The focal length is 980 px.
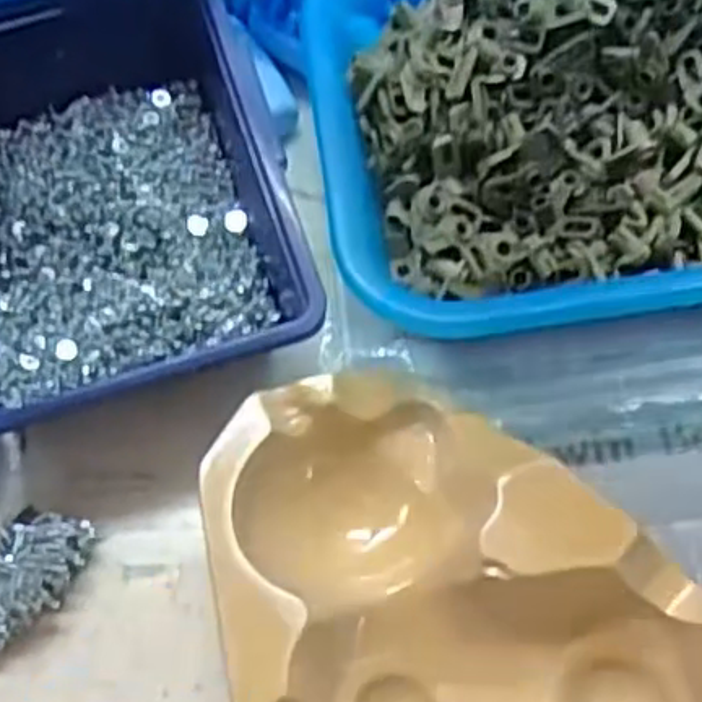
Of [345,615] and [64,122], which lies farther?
[64,122]

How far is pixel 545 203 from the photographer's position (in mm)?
388

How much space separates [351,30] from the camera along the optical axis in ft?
1.367

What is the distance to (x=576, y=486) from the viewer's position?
31.2 cm

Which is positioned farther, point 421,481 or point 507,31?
point 507,31

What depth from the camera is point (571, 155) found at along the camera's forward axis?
39.4 centimetres

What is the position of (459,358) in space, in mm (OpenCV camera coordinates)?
(44, 3, 396)

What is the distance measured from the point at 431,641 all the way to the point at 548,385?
120 mm

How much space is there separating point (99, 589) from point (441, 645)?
5.11 inches

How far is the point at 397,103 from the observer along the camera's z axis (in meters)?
0.396

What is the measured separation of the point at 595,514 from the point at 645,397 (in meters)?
0.094

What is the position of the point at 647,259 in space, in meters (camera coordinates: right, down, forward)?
(0.113, -0.035, 0.379)

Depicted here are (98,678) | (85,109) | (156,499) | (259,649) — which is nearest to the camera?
(259,649)

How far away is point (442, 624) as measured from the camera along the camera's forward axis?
12.45 inches

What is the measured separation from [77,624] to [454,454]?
15.1cm

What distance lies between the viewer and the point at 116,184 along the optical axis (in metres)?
0.409

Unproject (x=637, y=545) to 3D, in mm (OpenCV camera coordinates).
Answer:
(90, 61, 305)

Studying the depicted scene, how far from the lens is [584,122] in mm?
402

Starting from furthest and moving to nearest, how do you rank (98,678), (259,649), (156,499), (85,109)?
1. (85,109)
2. (156,499)
3. (98,678)
4. (259,649)

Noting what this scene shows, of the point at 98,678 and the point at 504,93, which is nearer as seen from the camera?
the point at 98,678

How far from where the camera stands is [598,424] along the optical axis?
381 mm

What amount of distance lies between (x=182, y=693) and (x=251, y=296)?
15.1cm

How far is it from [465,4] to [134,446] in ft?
0.734
